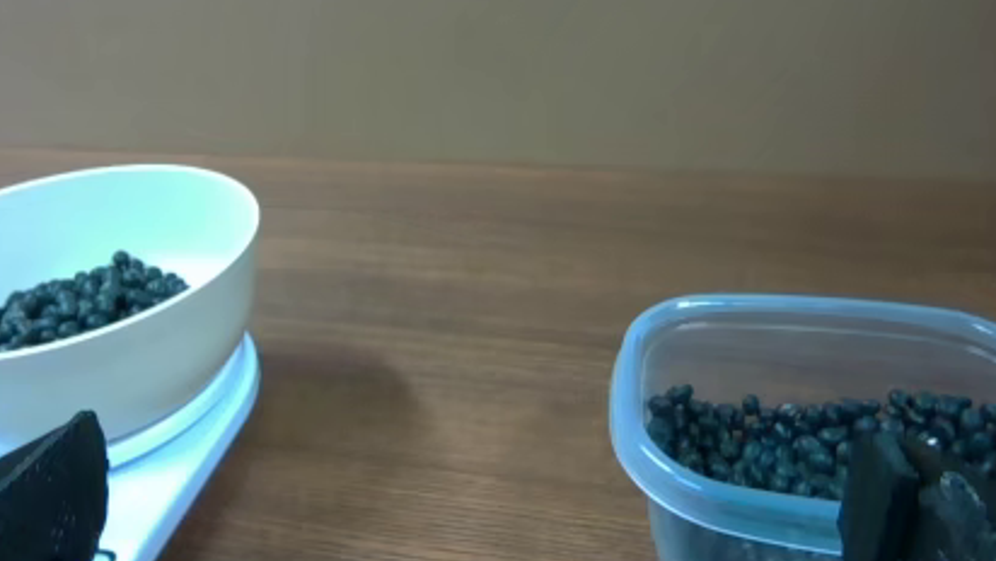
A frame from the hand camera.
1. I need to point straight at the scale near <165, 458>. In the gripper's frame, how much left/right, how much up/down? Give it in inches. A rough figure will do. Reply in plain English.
To center the scale near <165, 458> on the tool axis, the gripper moves 5 inches to the left and 7 inches down.
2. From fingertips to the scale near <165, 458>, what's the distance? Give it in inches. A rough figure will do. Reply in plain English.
approx 11 inches
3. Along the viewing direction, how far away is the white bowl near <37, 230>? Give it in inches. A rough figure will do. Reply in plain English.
16 inches or so.
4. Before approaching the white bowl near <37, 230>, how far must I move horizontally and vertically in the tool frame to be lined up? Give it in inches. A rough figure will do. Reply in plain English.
It's 9 inches to the left and 5 inches down in the gripper's frame.
